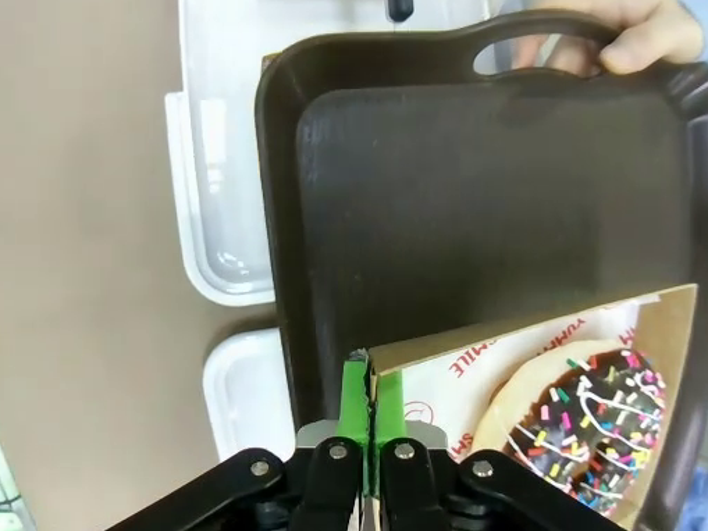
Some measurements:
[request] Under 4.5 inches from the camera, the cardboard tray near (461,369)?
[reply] No
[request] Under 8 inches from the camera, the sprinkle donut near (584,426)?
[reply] Yes
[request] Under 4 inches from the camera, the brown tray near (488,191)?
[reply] No
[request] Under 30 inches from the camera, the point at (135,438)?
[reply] Yes
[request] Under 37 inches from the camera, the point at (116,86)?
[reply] Yes
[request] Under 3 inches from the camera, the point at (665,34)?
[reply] No
